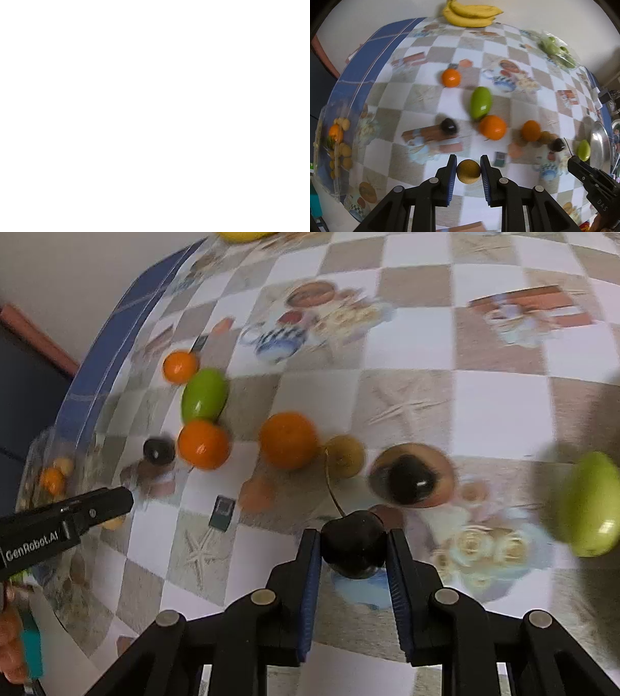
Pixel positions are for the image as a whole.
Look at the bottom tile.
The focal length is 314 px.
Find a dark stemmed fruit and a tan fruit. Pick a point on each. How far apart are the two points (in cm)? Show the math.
Dark stemmed fruit: pixel (352, 550), depth ~ 11.3 cm
Tan fruit: pixel (344, 455), depth ~ 17.7 cm
Gap across the image ~ 3.6 cm
Depth gap = 17.7 - 11.3 = 6.4 cm
Total distance = sqrt(gap across the image**2 + depth gap**2) = sqrt(3.6**2 + 6.4**2) = 7.3 cm
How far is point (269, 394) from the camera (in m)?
0.241
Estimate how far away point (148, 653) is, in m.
0.052
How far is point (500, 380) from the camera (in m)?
0.185
